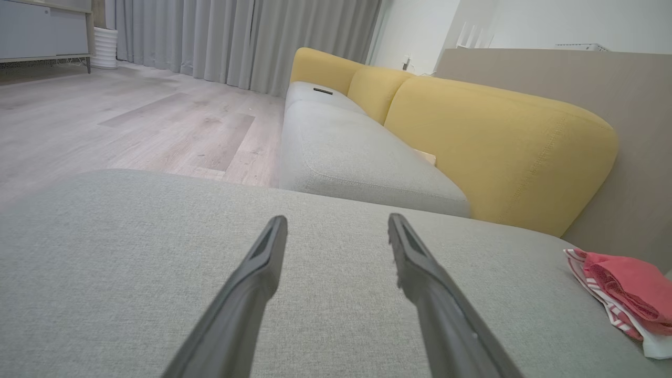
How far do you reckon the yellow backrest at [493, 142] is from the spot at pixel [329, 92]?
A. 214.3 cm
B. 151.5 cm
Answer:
B
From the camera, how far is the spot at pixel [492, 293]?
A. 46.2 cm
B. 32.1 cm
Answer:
B
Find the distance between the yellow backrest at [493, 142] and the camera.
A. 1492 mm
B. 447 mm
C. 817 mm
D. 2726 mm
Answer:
C
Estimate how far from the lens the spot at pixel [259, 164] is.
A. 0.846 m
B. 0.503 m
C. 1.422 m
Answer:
C
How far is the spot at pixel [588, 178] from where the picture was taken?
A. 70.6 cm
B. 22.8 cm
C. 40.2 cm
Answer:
A
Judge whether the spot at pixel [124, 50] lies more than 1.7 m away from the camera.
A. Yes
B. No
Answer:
A
